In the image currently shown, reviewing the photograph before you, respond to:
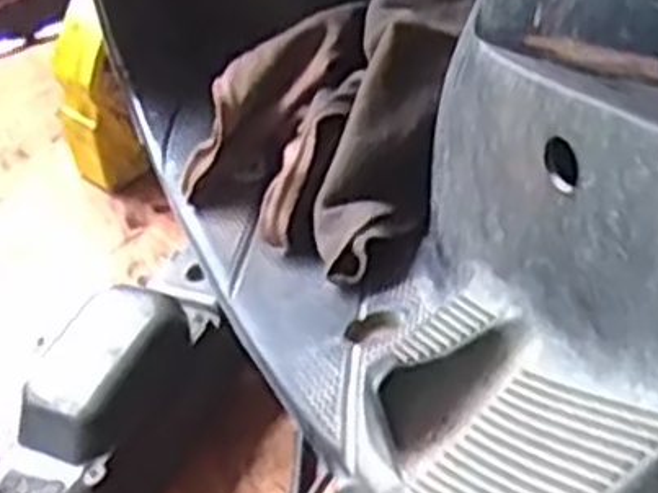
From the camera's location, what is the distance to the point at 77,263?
3.240 feet

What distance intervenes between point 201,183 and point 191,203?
1.5 cm

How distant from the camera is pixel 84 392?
2.482 feet

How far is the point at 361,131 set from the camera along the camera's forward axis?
1.823 feet

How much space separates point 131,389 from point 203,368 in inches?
2.24

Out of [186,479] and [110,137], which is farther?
[110,137]

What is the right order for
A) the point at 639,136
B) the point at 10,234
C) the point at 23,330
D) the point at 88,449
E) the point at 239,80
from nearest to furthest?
1. the point at 639,136
2. the point at 239,80
3. the point at 88,449
4. the point at 23,330
5. the point at 10,234

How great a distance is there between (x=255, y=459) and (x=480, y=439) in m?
0.479

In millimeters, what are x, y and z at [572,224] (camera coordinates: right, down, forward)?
(67, -6, 309)

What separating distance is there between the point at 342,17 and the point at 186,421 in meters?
0.314

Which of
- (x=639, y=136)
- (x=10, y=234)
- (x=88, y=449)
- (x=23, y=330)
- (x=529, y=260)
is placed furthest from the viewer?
(x=10, y=234)

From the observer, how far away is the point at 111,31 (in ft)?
2.430

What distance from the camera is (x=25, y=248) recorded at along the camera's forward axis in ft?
3.327

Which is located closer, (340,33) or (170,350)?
(340,33)

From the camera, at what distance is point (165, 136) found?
2.399ft

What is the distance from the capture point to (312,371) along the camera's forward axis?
466 millimetres

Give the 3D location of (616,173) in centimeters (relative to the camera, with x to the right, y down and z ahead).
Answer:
(7.0, -1.8, 27.3)

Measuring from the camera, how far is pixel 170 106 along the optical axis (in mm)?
745

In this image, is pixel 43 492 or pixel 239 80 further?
pixel 43 492

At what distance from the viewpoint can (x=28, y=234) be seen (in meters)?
1.034

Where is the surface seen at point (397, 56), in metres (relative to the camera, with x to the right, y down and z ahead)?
(0.034, -0.095, 0.556)

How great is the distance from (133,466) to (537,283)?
476 mm

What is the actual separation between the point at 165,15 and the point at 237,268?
21.6cm
